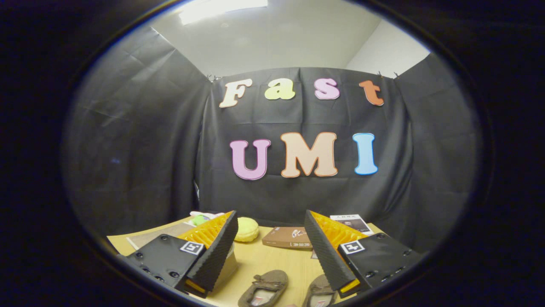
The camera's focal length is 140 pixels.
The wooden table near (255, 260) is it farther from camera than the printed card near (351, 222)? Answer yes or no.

No.

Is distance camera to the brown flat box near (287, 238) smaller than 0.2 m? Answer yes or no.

No.

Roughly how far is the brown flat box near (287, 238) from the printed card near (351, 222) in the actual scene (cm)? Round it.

30 cm.

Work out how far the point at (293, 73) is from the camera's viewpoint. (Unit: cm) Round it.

102 cm.

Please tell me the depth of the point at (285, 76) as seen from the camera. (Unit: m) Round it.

1.03 m.

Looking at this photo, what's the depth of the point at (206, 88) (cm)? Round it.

109 cm.

